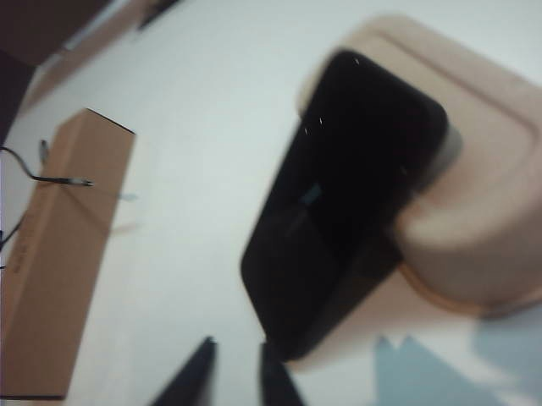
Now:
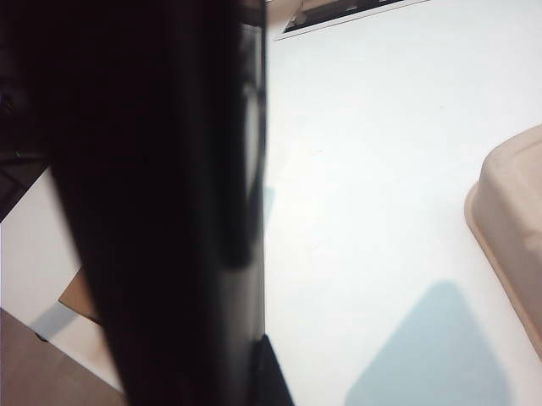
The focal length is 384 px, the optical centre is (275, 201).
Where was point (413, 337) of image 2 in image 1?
hidden
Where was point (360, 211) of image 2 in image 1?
[229, 183]
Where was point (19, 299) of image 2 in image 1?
out of view
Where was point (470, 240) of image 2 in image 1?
hidden
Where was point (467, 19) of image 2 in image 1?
out of view
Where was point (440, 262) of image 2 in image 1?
hidden
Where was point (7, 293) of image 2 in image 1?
out of view
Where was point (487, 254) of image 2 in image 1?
hidden
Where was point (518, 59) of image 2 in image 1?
out of view
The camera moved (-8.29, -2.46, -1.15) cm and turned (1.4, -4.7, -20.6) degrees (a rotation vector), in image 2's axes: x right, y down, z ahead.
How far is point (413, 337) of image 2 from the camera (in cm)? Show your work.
Match in image 1: hidden, so can't triangulate
Estimated depth ≈ 25.9 cm
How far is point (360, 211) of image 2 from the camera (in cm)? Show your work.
Match in image 1: (229, 183)
Lens distortion: small
Without the rotation = (229, 183) rotated by (-1.4, 4.7, 20.6) degrees = (268, 183)
Disparity in x = 268 - 360 = -92 px
Pixels from centre = 268 - 275 = -7 px
Depth = (focal length * move right - pixels from centre * move ahead) / disparity = (384 * (-8.29) - (-7) * (-1.15)) / (-92) = (-3183.36 - 8.05) / (-92) = -3191.41 / (-92) = 34.7 cm
